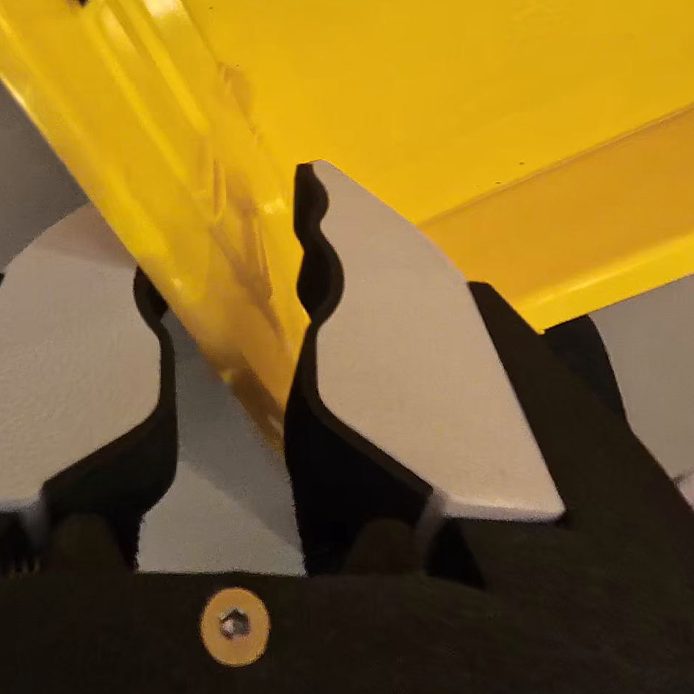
Give me the range from the camera to the surface at (607, 422). [centimeters] Tell me briefly. Answer: I'd estimate 8.2 cm.
distance from camera to the surface at (117, 118)? [centimeters] Tell me briefly. Answer: I'd say 8.3 cm.
How far away from the viewer does the surface at (134, 110) sit? [centimeters] Tell me briefly. Answer: 8.9 cm.
Estimate the camera's range to the surface at (45, 246). [centimeters] Tell me briefly. Answer: I'd estimate 9.0 cm.
Tell me which of the surface at (679, 518) and the surface at (643, 260) is more distant from the lens. Tell me briefly. Answer: The surface at (643, 260), it's more distant.
